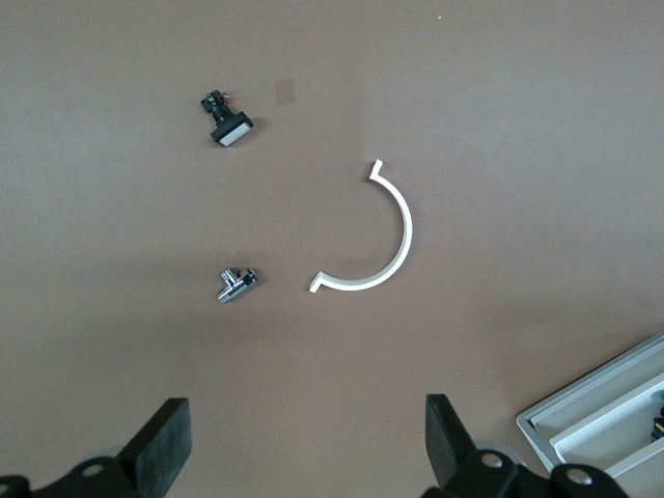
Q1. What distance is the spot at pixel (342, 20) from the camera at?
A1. Roughly 0.506 metres.

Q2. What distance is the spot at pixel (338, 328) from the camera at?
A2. Roughly 0.573 metres.

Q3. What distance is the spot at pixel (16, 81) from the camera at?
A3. Roughly 0.518 metres.

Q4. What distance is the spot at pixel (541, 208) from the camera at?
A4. Roughly 0.545 metres.

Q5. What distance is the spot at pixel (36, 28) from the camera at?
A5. Roughly 0.507 metres.

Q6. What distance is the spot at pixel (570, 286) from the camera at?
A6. Roughly 0.563 metres.

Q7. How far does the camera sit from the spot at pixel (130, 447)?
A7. Roughly 0.117 metres.

